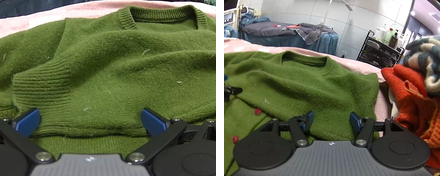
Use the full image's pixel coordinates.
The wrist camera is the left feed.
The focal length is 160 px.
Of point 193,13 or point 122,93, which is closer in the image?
point 122,93

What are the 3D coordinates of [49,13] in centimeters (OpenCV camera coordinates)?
(-14.1, -18.1, 33.9)

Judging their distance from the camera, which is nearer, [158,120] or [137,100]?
[158,120]

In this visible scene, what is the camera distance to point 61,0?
0.657 meters

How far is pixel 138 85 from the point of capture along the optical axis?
160mm

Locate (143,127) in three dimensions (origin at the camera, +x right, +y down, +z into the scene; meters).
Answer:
(0.031, 0.034, 0.134)

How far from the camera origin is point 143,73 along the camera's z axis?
16.8cm

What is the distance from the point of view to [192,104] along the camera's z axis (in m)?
0.143

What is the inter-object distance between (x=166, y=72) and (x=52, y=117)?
12.4 cm

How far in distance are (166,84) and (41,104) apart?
0.418 feet

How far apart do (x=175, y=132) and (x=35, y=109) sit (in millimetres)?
109

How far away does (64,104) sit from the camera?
0.468ft

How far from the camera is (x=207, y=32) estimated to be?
0.207m

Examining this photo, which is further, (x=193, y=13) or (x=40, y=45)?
(x=193, y=13)

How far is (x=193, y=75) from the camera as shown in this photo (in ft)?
0.529

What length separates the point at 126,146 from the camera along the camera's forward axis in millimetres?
126

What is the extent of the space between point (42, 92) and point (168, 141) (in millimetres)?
117
